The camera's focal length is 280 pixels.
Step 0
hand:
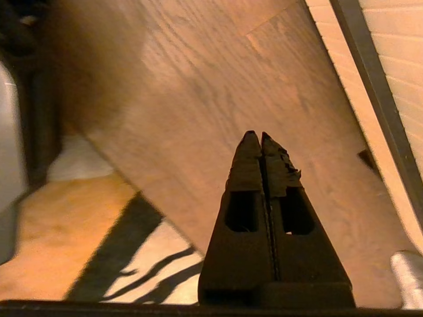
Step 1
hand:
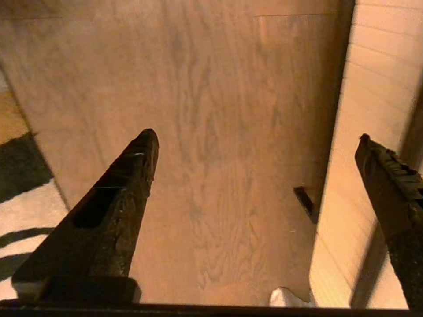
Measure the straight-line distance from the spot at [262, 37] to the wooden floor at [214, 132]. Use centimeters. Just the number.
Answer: 17.5
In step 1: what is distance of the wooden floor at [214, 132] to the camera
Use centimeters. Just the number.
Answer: 50.5
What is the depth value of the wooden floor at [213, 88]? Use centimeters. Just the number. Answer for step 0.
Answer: 53.7
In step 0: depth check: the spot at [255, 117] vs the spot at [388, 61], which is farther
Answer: spot at [255, 117]
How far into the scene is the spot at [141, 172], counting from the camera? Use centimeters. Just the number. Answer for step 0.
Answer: 61.3
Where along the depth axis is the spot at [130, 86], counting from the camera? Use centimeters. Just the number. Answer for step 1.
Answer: 44.3
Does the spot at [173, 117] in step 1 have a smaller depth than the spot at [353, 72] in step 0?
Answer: No.
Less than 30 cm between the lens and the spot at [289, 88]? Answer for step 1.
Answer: No.
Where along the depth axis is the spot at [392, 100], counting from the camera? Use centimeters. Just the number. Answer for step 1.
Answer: 26.6
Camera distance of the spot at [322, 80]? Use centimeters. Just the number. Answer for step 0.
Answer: 53.1
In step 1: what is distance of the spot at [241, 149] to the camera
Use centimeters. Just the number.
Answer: 53.1
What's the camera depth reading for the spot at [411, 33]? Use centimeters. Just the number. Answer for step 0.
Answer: 18.0
